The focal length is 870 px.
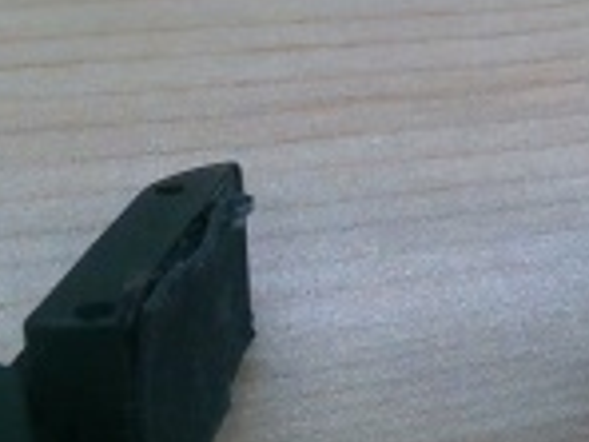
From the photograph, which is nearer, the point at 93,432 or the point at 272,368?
the point at 93,432

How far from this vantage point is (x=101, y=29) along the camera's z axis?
0.133 m

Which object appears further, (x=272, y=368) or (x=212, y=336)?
(x=272, y=368)

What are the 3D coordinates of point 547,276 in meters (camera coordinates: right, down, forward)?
(0.034, 0.008, 0.114)

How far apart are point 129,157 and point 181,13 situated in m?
0.027

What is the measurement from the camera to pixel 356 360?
10.9 cm

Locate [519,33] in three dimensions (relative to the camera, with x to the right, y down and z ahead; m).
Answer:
(0.036, -0.030, 0.134)

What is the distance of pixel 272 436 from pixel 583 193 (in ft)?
0.180

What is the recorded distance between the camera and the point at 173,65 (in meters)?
0.130

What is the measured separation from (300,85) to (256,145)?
0.040ft

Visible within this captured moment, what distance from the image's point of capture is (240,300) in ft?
0.307

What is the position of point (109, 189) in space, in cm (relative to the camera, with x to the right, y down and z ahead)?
(-2.4, -0.4, 12.0)

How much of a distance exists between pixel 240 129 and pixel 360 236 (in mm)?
24

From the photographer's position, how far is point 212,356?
0.083m

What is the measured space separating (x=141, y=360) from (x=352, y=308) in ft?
0.156

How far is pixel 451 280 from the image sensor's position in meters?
0.114

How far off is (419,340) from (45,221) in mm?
51

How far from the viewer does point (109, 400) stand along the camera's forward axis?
0.224 ft

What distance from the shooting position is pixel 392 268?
114mm

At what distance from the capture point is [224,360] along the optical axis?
0.088 metres
